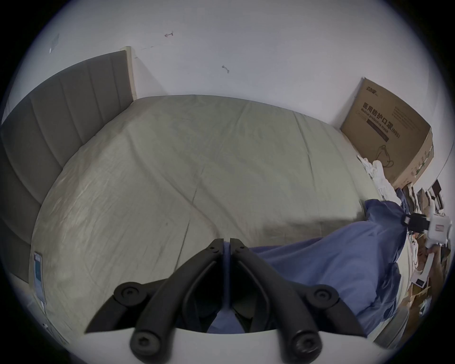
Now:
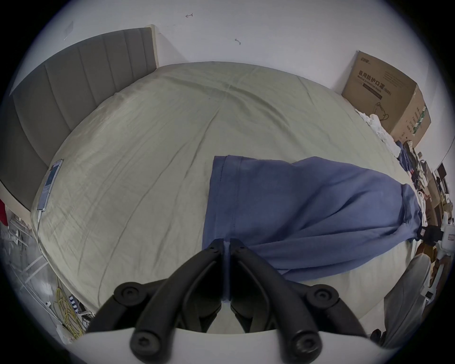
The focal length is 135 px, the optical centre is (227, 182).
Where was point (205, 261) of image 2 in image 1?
on the gripper
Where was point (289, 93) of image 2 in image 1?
[285, 175]
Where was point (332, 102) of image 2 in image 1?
[335, 163]
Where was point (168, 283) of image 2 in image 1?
on the gripper
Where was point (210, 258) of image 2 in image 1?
on the gripper
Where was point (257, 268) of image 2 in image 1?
on the gripper
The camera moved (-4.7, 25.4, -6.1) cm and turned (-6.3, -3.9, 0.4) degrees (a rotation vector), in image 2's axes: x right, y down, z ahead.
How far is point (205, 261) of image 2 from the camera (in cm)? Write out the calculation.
In image 1: it moves with the camera, so can't triangulate
Depth by eye ~ 7.4 cm
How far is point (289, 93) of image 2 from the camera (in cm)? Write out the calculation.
In image 1: (285, 175)
Lens distortion: too large to triangulate
Depth by eye ~ 36.8 cm
